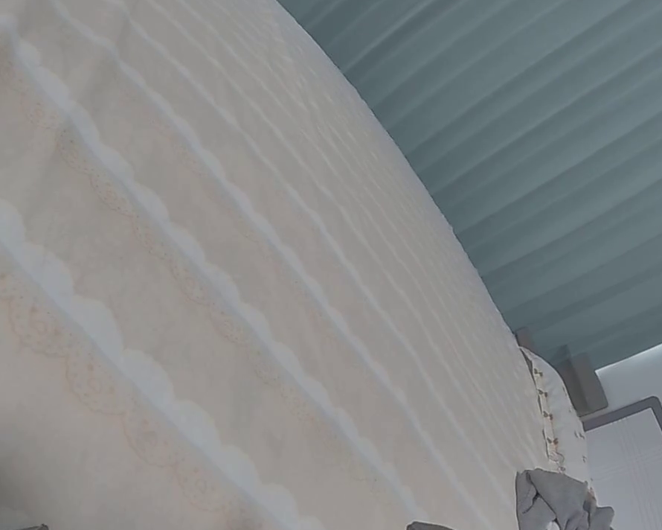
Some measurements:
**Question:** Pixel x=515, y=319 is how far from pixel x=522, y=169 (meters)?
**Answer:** 0.641 m

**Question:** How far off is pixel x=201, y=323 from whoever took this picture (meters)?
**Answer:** 0.173 m

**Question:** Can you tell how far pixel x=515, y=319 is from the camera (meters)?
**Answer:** 1.698 m

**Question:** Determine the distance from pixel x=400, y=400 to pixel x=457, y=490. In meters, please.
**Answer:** 0.126 m

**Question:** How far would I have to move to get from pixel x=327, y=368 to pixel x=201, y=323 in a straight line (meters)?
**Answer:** 0.099 m

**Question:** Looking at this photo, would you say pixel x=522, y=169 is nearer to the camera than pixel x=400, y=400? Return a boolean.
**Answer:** False

